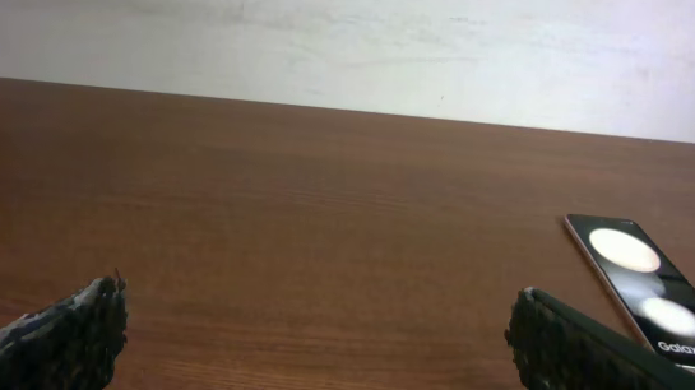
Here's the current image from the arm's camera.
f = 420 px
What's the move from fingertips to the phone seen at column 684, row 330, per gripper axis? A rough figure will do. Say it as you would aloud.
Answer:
Twenty-seven centimetres to the right / seventeen centimetres down / fifteen centimetres forward
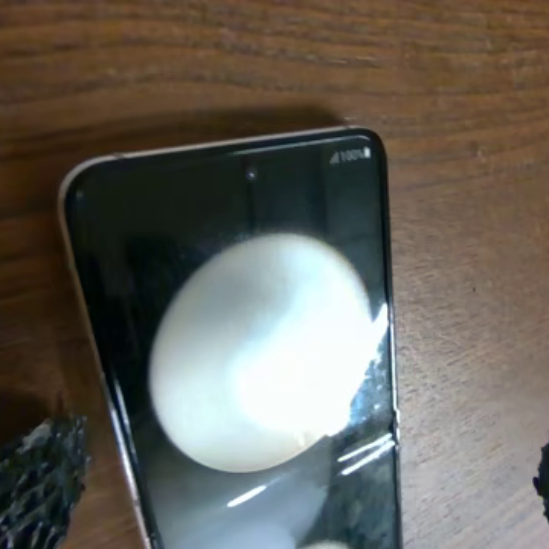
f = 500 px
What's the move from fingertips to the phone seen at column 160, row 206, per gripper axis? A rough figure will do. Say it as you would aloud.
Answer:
Three centimetres to the left / four centimetres up / two centimetres forward
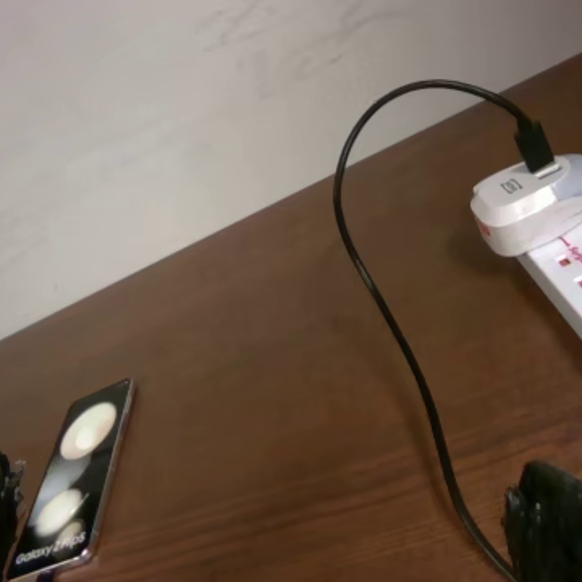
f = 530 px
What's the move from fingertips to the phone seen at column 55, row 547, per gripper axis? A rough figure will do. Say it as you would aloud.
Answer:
Fourteen centimetres to the left / twenty-three centimetres down / seventeen centimetres forward
